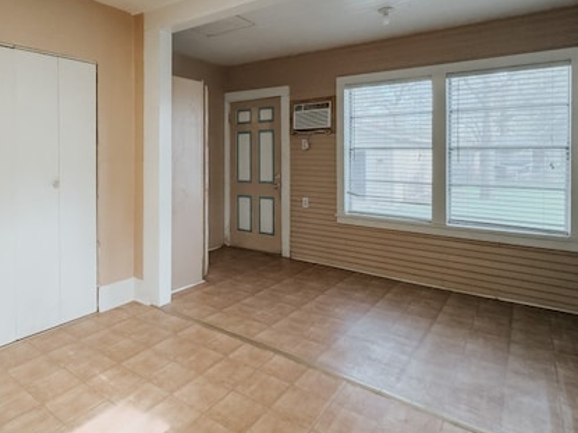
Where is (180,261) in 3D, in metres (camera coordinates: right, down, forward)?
(-1.16, 0.47, 4.10)

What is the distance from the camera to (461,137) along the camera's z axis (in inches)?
173

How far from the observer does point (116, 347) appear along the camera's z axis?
9.24ft

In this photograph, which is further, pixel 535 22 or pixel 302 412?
pixel 535 22

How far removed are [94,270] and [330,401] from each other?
226cm

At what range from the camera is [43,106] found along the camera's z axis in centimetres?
284

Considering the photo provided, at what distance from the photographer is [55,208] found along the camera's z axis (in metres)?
2.99

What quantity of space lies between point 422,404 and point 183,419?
135 centimetres

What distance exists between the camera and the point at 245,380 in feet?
8.25

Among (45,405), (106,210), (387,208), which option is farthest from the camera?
(387,208)

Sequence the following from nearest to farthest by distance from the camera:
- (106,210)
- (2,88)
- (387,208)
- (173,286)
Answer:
(2,88) < (106,210) < (173,286) < (387,208)

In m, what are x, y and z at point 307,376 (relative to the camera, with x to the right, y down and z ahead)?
(0.09, 1.02, 2.62)

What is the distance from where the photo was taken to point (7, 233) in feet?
8.81

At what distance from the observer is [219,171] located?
19.5 ft

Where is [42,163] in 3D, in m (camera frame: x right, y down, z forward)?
(-1.93, -0.41, 2.86)

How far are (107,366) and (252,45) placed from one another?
12.6 ft

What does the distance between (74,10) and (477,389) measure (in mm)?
3968

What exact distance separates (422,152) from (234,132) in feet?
8.78

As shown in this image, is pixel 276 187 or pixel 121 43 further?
pixel 276 187

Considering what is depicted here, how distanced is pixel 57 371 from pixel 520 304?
160 inches

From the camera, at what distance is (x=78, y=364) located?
256 cm

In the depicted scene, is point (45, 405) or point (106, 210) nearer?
point (45, 405)

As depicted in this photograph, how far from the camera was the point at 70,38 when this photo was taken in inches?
118
